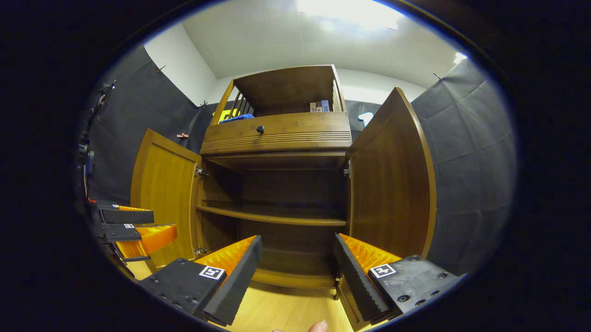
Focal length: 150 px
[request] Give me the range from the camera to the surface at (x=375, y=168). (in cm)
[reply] Around 24.1 centimetres.
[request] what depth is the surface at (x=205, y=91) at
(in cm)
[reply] Around 173.4 centimetres.
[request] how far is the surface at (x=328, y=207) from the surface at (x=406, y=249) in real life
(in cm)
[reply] Around 56.3 centimetres.
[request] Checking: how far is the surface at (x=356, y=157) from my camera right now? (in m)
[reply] Around 0.350 metres.
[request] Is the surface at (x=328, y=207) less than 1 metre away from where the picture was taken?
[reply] Yes.
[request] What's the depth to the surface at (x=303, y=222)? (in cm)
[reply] Around 37.7 centimetres.
